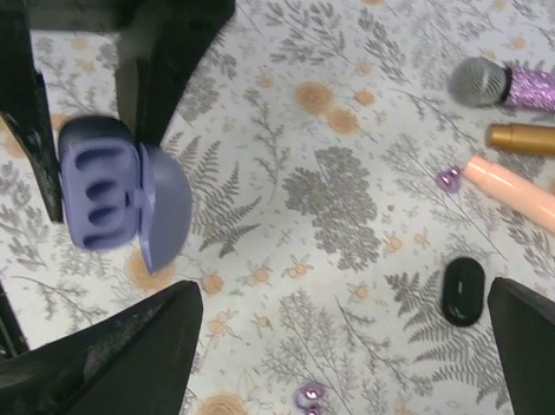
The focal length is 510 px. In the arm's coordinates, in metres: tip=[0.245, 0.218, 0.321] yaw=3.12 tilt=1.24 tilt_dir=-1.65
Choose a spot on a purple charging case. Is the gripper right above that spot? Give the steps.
Purple charging case: at (124, 183)
Spot straight below the gripper: (296, 375)
Gap right in the image ~ -0.080 m
Gap up in the image ~ 0.052 m
Image right, in the arm's axes = (cos(yaw), sin(yaw)) = (cos(3.12), sin(3.12)) = (-1.000, 0.022)
Image up, in the arm's axes = (-sin(yaw), cos(yaw)) = (-0.022, -1.000)
Move = gap right * image right + gap up * image up = -0.080 * (-1.000, 0.022) + 0.052 * (-0.022, -1.000) = (0.079, -0.054) m
Goal = tip + move = (0.245, 0.218) + (0.079, -0.054) = (0.324, 0.164) m
Distance to move = sqrt(0.079**2 + (-0.054)**2) = 0.096 m
Lined up (within 0.02 m)? 0.096 >= 0.02, so no
